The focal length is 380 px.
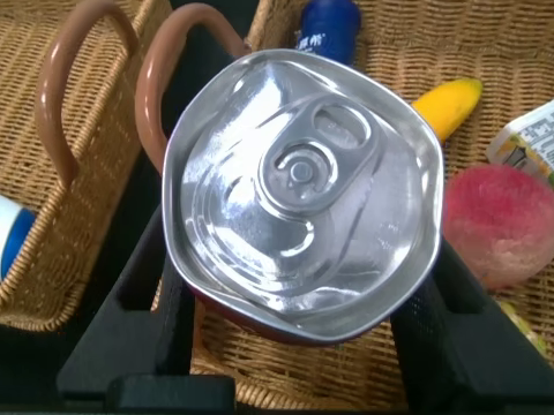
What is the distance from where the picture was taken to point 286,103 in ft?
0.32

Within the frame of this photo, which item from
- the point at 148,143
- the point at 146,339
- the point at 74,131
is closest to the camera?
the point at 146,339

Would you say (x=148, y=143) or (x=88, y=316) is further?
(x=88, y=316)

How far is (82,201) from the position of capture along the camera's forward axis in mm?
244

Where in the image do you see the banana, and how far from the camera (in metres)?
(446,103), 0.262 metres

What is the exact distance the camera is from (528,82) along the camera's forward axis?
30.6 cm

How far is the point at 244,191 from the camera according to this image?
0.09m

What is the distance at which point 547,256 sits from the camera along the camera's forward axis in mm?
194

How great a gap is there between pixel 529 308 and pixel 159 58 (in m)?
0.26

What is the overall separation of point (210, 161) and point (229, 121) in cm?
1.2

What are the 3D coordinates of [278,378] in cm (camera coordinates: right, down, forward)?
(0.1, 10.4, 22.7)

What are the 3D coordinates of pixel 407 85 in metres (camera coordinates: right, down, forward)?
(0.107, -0.100, 0.313)

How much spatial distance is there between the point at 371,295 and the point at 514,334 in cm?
3.3

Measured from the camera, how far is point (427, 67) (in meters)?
0.32

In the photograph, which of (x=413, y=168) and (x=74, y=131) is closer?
(x=413, y=168)

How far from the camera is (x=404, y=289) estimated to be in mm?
86

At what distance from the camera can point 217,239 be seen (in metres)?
0.09

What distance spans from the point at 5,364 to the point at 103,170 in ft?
0.49
